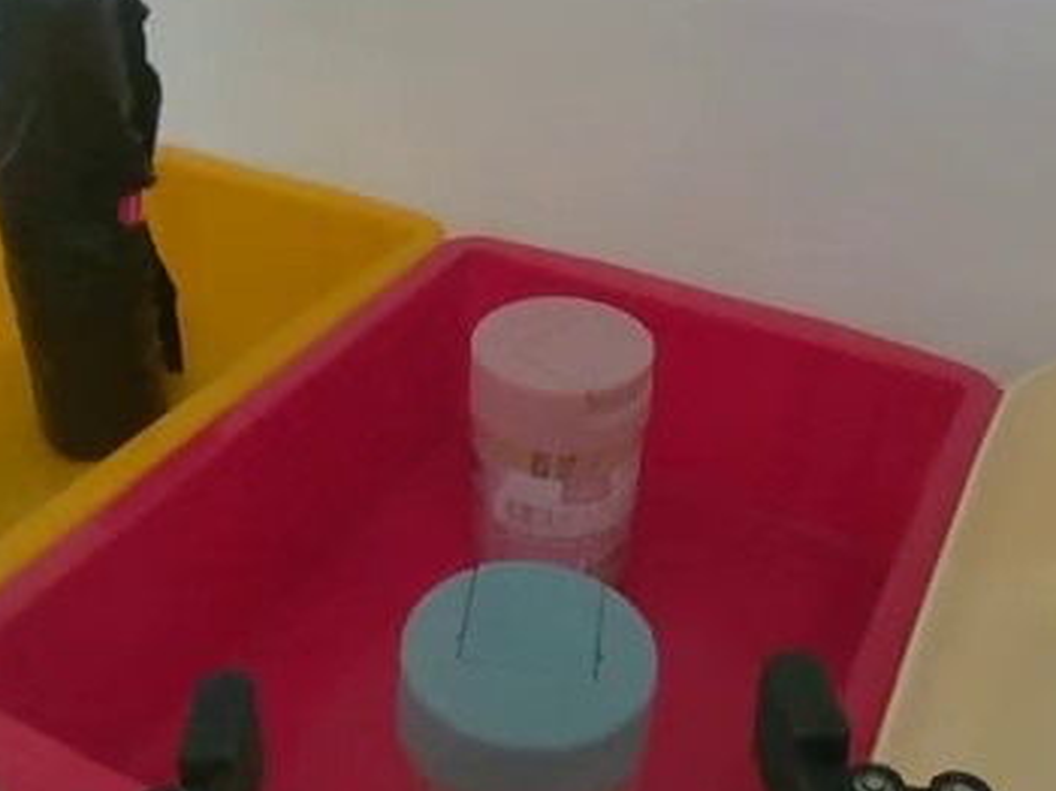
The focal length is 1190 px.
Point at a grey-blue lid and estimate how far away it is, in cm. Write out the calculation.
Pixel: (526, 656)
Opposite edges: (401, 676), (650, 703)
Apparent size = √((650 − 401)² + (703 − 676)²) = 250 px
Physical size ≈ 4.6 cm
Distance from the camera = focal length × physical size / apparent size = 1190 × 4.6 / 250 = 21.9 cm
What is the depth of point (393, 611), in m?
0.353
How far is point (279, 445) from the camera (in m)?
0.328
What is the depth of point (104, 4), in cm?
32.6
